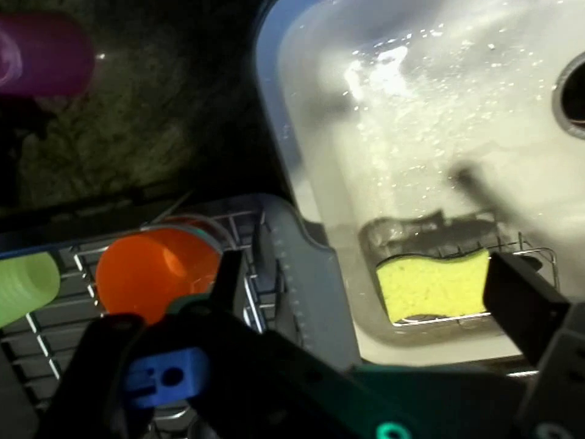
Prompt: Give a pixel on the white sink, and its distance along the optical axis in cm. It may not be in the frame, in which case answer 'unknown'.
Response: column 397, row 165, 61.1 cm

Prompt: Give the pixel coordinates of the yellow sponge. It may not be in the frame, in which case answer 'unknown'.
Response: column 430, row 283

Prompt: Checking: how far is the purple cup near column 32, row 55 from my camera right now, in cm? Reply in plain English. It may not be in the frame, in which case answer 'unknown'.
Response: The purple cup near column 32, row 55 has a depth from the camera of 33.8 cm.

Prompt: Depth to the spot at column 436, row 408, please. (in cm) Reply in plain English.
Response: Along the camera's viewing axis, the spot at column 436, row 408 is 8.6 cm out.

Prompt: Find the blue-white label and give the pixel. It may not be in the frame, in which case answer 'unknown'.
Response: unknown

